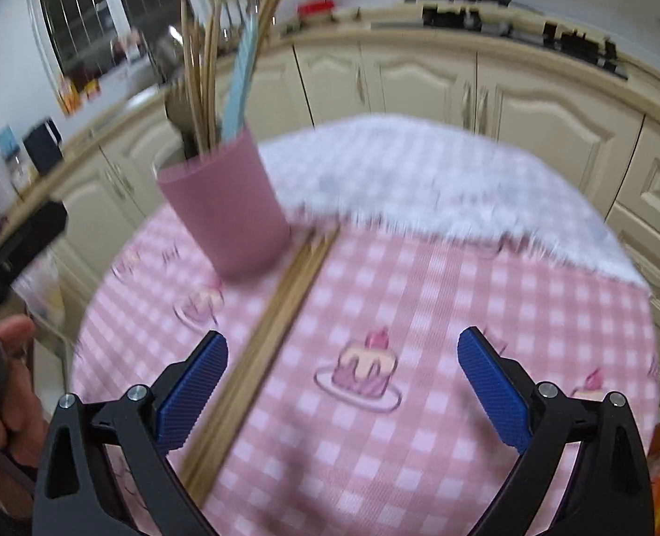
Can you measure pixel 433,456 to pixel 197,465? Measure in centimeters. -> 14.9 centimeters
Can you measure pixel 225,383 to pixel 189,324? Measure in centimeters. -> 6.9 centimeters
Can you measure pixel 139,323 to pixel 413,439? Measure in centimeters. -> 25.2 centimeters
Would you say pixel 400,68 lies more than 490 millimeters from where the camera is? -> yep
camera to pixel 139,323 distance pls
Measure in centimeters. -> I'd estimate 23.2 centimeters.
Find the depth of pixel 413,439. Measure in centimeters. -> It's 13.7 centimeters away.
